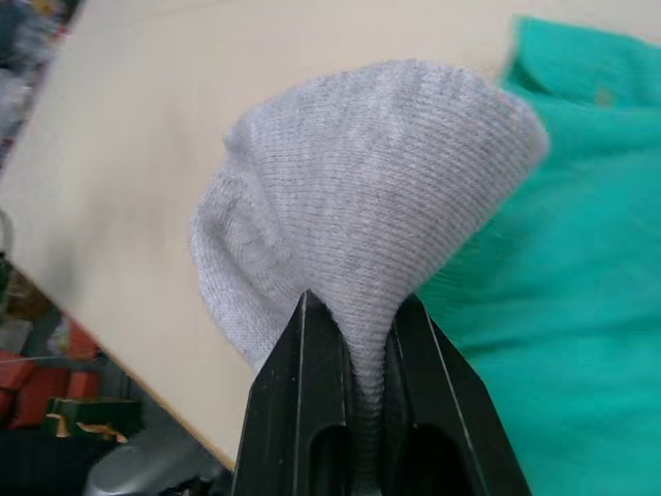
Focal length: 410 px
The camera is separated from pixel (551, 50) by 17.5 cm.
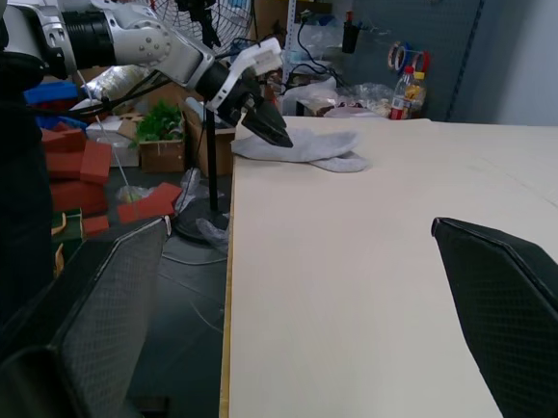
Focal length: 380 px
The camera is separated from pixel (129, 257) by 7.8 cm.
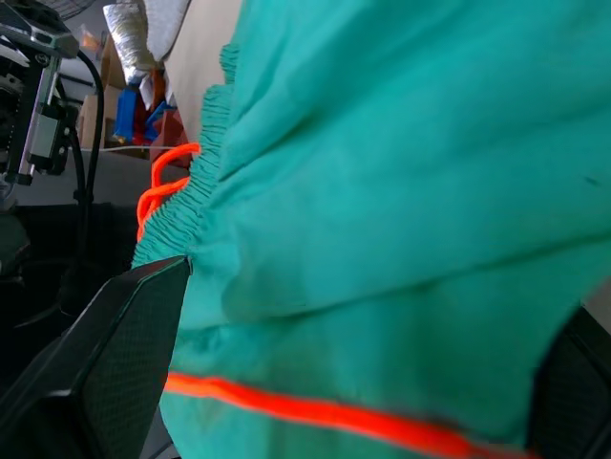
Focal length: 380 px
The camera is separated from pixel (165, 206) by 14.4 cm.
